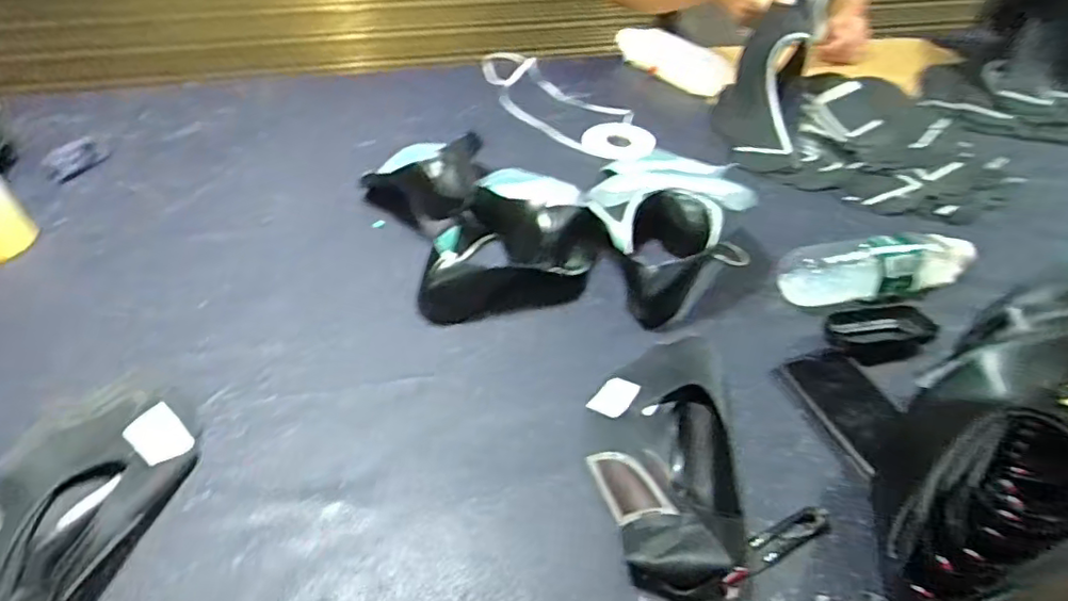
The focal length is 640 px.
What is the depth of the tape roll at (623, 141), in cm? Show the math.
Edge pixels: (580, 141), (656, 141)
Real size ≈ 11.4 cm
Size in pixels = 656 − 580 = 76 px
Depth = focal length × real size ÷ size in pixels = 640 × 11.4 ÷ 76 = 96.0 cm
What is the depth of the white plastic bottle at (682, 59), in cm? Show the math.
Edge pixels: (617, 31), (731, 83)
Real size ≈ 22.3 cm
Size in pixels = √((731 − 617)² + (83 − 31)²) = 125 px
Depth = focal length × real size ÷ size in pixels = 640 × 22.3 ÷ 125 = 114.2 cm
